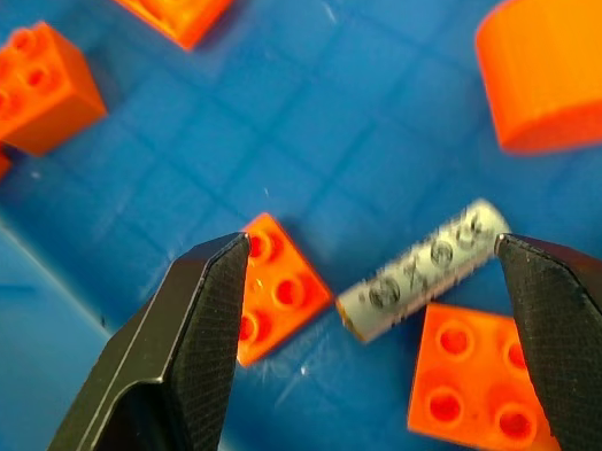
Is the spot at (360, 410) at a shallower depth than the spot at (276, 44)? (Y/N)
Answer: Y
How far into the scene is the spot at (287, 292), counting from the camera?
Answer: Looks like 12.2 centimeters.
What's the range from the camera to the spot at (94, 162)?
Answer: 15.5 centimeters.
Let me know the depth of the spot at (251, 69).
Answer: Roughly 15.1 centimeters.
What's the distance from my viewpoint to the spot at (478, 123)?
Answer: Close to 13.0 centimeters.
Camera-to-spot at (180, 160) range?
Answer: Around 14.9 centimeters.
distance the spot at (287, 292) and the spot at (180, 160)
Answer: ~6.0 centimeters
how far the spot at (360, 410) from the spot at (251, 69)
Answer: About 11.1 centimeters apart.
